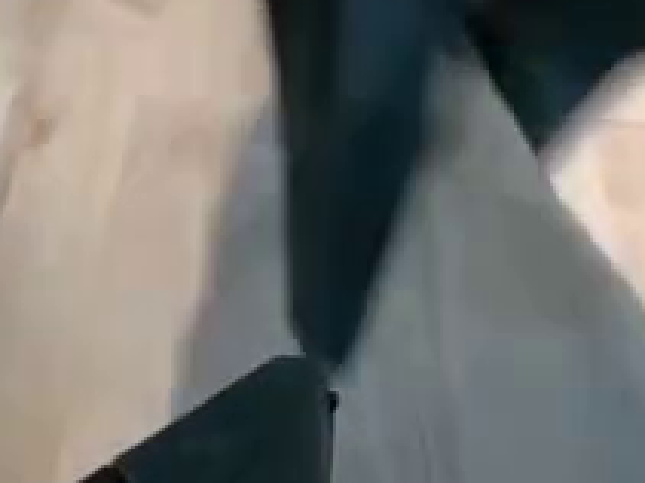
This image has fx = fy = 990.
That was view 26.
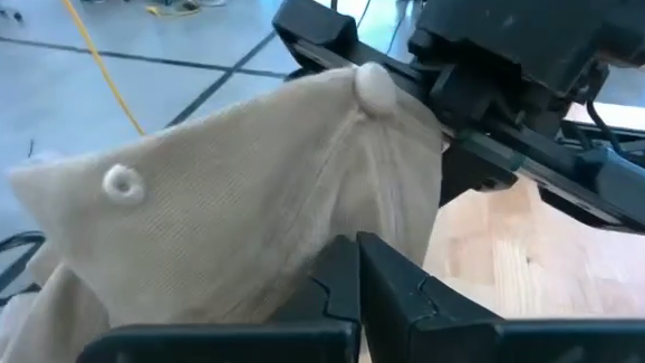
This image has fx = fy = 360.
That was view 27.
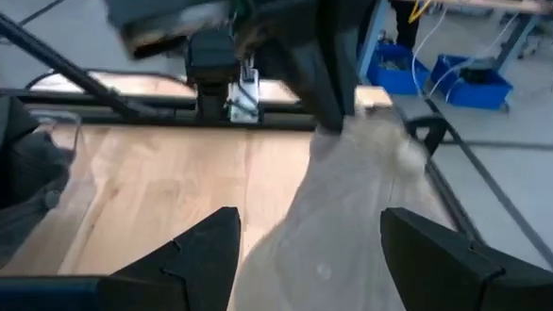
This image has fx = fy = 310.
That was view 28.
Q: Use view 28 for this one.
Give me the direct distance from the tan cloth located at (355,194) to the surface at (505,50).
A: 336.3 cm
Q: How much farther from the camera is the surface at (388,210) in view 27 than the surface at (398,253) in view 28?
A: 2.3 cm
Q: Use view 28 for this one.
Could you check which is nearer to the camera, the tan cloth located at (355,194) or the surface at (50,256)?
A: The tan cloth located at (355,194)
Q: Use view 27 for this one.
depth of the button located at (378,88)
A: 10.7 cm
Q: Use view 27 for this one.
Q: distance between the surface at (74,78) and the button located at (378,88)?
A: 324.8 cm
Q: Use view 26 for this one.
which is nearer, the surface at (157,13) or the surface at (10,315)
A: The surface at (10,315)
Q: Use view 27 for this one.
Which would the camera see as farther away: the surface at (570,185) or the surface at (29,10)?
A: The surface at (29,10)
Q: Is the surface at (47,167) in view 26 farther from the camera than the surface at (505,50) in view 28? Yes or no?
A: No
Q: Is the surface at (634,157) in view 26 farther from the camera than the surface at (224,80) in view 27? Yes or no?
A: No
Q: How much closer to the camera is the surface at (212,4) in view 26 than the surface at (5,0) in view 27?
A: 329.0 cm
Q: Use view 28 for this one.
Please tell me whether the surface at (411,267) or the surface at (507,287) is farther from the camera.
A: The surface at (411,267)
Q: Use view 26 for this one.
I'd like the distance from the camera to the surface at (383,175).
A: 13.8 cm
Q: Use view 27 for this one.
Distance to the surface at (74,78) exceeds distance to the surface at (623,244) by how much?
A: 226.7 cm
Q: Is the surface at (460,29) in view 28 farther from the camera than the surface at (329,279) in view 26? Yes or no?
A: Yes
